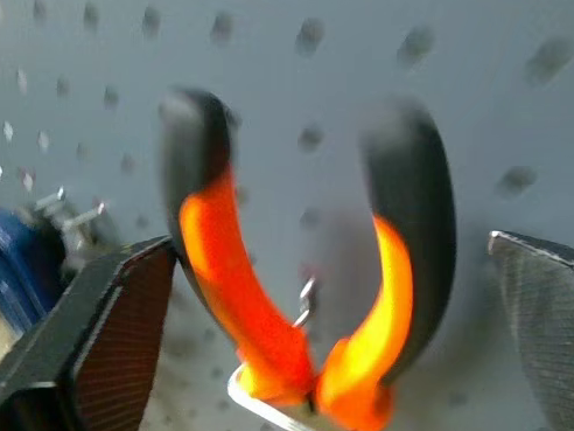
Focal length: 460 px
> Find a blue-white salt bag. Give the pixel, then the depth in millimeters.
I can't tell, because I don't see any blue-white salt bag.
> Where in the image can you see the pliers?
(277,348)
